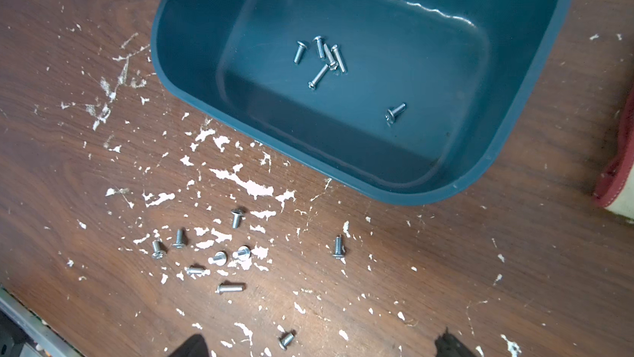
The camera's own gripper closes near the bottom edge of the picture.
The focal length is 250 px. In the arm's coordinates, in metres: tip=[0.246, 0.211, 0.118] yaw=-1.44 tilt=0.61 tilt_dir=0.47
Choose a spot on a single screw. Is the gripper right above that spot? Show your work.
Single screw: at (286, 340)
Going straight down, the gripper lands at: (351, 289)
Offset right in the image ~ -0.054 m
Offset up in the image ~ -0.040 m
Image right, in the arm's axes = (cos(yaw), sin(yaw)) = (cos(-1.44), sin(-1.44)) = (0.130, -0.991)
Image up, in the arm's axes = (-sin(yaw), cos(yaw)) = (0.991, 0.130)
Move = offset right * image right + offset up * image up = -0.054 * (0.130, -0.991) + (-0.040) * (0.991, 0.130) = (-0.047, 0.048) m
Target = tip + move = (0.246, 0.211) + (-0.047, 0.048) = (0.199, 0.259) m
Length of the move = sqrt((-0.047)**2 + 0.048**2) = 0.067 m
Lined up (within 0.02 m)? 0.067 >= 0.02, so no
